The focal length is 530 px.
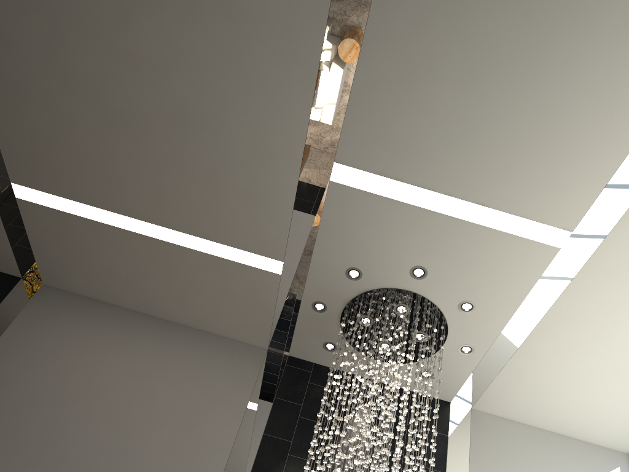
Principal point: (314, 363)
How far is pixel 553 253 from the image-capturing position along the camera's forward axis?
5193mm

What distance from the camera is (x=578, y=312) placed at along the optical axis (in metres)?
5.68

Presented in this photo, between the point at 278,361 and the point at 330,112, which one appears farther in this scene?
the point at 278,361

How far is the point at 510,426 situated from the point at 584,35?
4.79m

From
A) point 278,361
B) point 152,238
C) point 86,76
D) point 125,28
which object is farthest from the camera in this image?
point 278,361

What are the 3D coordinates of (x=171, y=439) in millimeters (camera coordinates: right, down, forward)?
(-1689, 899, 6236)

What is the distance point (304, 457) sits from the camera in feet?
21.1

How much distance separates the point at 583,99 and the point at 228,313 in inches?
176

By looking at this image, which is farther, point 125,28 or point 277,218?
point 277,218

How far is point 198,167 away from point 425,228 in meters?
2.36

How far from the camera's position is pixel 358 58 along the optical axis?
4.24m

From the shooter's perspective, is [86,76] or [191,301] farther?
[191,301]

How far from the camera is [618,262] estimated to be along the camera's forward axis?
512 cm

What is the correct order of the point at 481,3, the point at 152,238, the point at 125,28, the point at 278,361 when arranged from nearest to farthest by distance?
the point at 481,3, the point at 125,28, the point at 152,238, the point at 278,361

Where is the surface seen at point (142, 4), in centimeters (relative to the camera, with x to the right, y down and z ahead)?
(-138, -288, 426)

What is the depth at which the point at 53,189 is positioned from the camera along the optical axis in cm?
594

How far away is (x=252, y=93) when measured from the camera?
462cm

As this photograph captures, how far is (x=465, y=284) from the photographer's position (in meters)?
5.71

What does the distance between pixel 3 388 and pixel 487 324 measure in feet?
18.7

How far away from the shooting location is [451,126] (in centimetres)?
448

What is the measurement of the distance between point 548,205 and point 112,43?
4.10 m

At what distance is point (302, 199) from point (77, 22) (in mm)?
2411

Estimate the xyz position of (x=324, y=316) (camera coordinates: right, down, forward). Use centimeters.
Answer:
(13, -58, 656)
